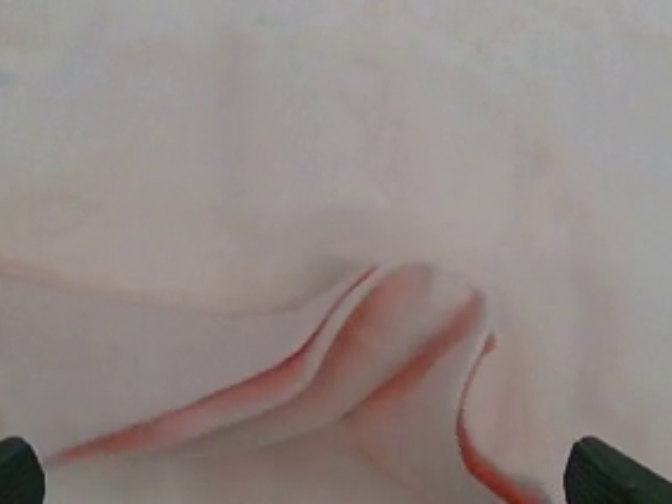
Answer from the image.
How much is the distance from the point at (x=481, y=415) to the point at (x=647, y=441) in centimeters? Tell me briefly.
It comes to 4 cm.

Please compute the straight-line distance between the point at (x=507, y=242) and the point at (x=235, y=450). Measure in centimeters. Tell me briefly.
They're about 8 cm apart.

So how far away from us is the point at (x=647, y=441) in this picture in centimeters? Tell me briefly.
23 cm or so.

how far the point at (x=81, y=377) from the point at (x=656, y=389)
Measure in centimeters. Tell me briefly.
My estimate is 14 cm.

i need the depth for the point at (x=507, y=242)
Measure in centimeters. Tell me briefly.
Its depth is about 23 cm.

